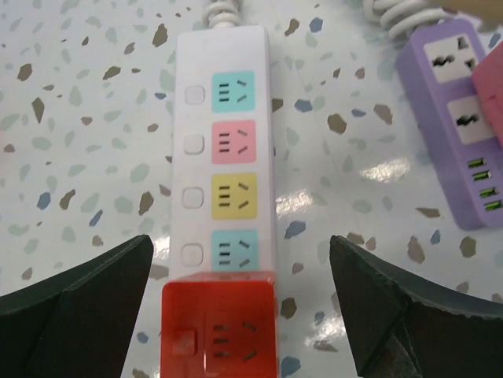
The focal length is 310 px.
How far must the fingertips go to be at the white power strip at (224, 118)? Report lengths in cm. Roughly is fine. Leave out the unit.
12
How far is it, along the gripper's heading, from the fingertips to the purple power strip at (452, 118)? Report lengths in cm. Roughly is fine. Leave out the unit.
10
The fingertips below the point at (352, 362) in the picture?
no
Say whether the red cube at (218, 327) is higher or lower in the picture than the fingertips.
lower
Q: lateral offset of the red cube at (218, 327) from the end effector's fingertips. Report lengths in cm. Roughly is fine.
1 to the left
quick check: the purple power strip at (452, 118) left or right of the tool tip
right
